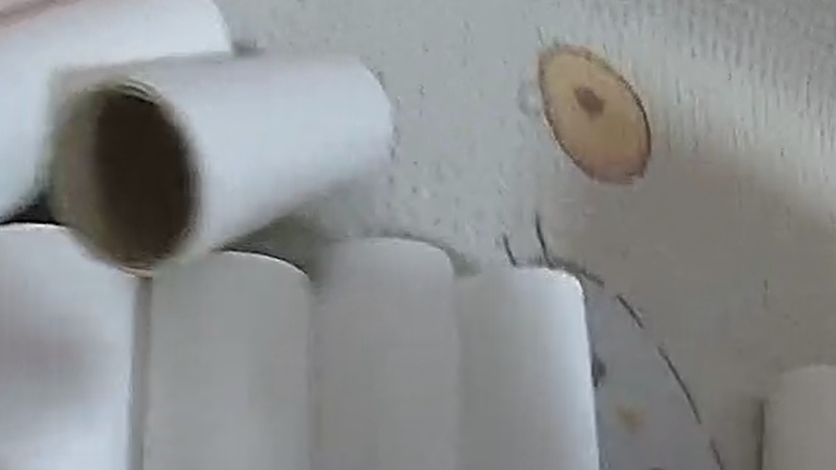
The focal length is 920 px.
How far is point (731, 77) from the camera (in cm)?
39.0
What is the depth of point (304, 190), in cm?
25.0
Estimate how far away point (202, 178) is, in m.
0.212
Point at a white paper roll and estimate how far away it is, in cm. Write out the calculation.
Position in the image: (231, 433)
Edge pixels: (140, 433), (313, 433)
Span in the image = 313 − 140 = 173 px
Actual span ≈ 4.3 cm
Depth = focal length × actual span ÷ span in the image = 920 × 4.3 ÷ 173 = 22.9 cm
